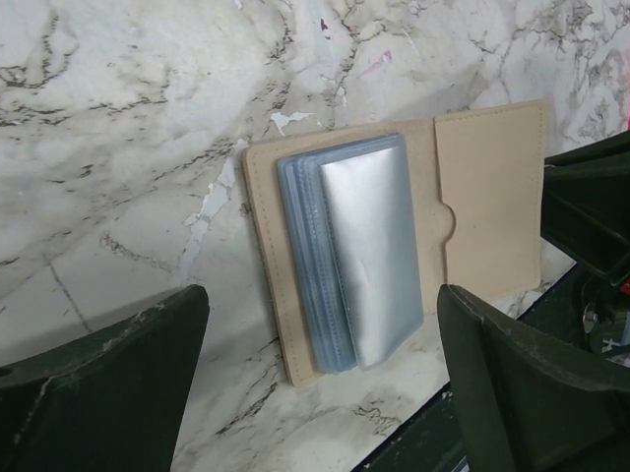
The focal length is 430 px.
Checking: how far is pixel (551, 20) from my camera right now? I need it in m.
0.297m
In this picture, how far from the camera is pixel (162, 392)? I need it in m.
0.113m
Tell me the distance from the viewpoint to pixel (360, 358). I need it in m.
0.187m
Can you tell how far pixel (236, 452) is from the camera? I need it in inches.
6.9in
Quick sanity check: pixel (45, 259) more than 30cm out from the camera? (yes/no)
No
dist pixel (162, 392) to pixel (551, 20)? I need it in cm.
34.3cm
